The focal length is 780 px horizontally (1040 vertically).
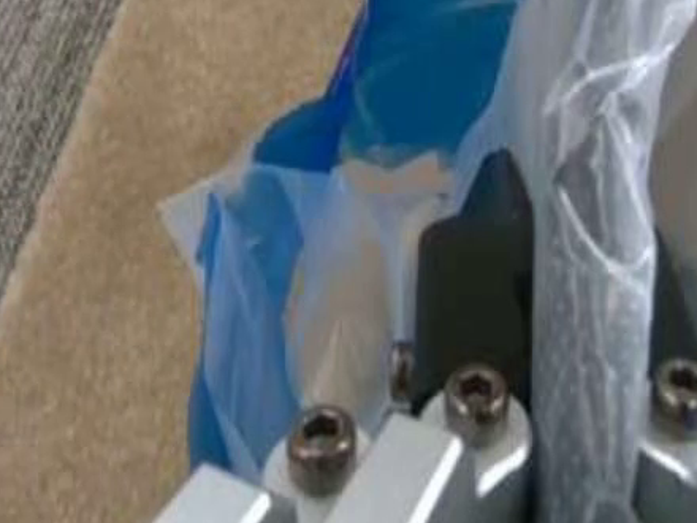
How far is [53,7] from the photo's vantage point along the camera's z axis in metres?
0.469

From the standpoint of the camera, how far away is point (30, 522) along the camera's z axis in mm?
392

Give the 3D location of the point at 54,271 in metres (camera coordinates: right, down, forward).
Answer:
(-0.150, 0.003, 0.425)

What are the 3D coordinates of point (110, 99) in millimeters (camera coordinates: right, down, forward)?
(-133, -70, 456)

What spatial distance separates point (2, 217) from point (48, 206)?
0.023 m

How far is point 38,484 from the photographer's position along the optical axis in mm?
398

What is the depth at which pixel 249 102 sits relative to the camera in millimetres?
470

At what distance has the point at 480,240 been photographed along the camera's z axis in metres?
0.115

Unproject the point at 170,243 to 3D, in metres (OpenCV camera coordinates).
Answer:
(-0.095, -0.008, 0.440)

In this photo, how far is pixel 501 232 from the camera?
0.378 feet

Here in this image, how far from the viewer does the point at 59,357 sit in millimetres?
415

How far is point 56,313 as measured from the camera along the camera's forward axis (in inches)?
16.53

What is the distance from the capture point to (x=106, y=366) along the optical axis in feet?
1.369
